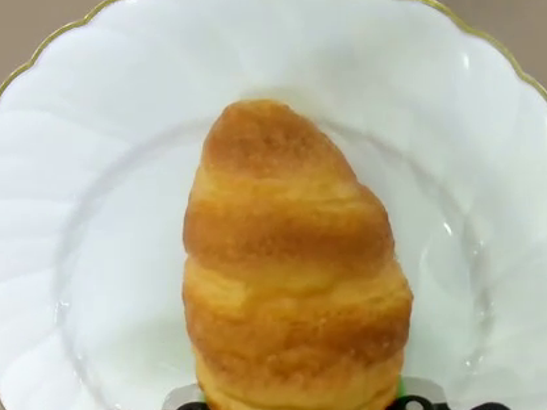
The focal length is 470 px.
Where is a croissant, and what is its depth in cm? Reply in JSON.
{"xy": [296, 297], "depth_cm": 9.4}
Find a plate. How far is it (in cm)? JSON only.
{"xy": [34, 164], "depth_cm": 12.3}
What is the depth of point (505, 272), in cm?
13.5
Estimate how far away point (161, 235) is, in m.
0.135
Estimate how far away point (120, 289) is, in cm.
14.3
